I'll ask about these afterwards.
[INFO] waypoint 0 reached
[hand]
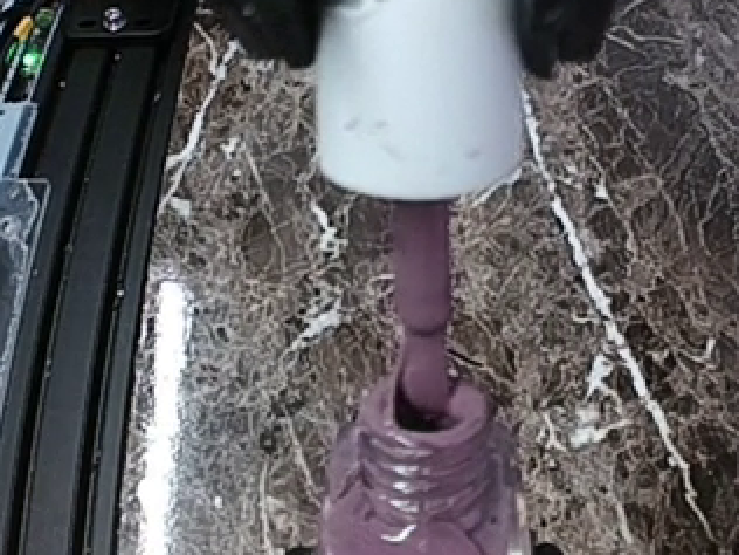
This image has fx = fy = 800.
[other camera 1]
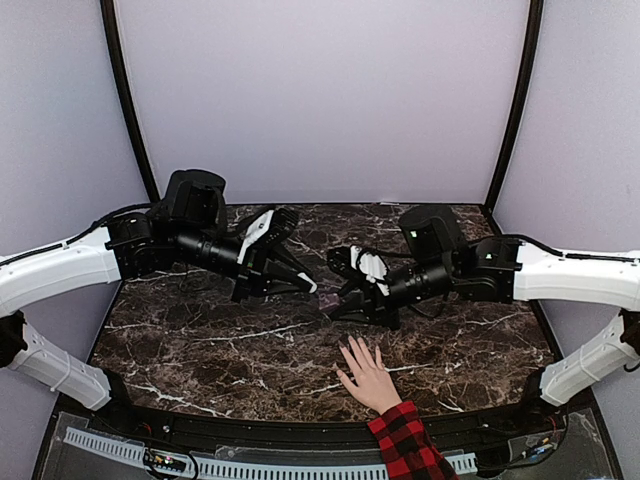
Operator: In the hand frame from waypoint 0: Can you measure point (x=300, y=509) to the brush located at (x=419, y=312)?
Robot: 26.5 cm.
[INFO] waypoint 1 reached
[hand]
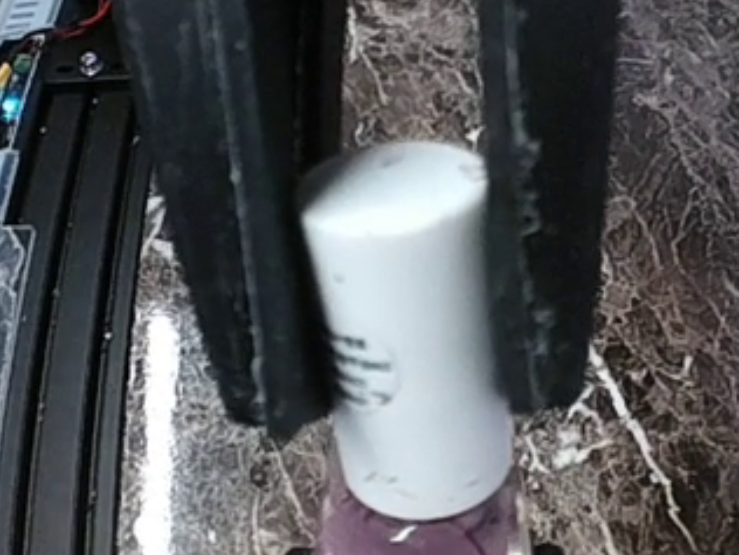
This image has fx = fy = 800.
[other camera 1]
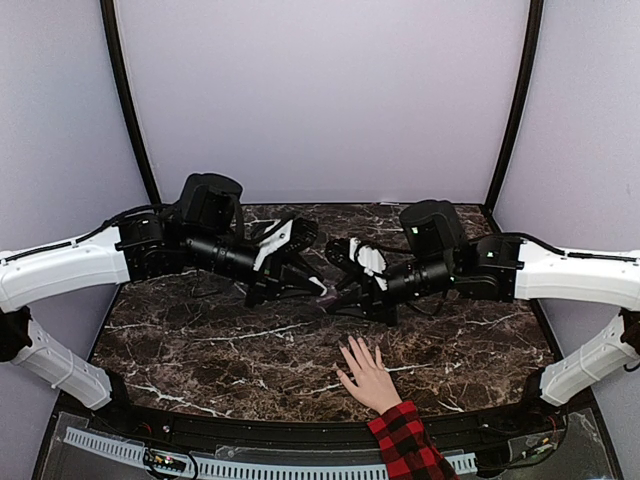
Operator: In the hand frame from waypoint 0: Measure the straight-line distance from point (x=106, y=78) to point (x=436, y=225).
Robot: 40.9 cm.
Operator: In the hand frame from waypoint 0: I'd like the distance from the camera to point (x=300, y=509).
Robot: 31.4 cm.
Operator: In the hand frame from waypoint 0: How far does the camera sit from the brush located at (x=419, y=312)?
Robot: 6.8 cm.
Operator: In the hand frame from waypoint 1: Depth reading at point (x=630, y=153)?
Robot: 41.4 cm.
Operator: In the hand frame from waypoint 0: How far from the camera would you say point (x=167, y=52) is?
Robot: 43.5 cm.
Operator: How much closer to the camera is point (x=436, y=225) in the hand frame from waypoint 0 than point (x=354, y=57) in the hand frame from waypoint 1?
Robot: 39.0 cm.
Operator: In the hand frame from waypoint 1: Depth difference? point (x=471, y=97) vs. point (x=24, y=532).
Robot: 11.3 cm.
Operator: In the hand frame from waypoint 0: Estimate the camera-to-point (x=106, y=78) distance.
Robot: 42.7 cm.
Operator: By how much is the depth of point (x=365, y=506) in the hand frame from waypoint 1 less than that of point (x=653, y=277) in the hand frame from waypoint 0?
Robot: 28.8 cm.
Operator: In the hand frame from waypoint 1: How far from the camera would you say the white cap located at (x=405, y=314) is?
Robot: 5.8 cm.
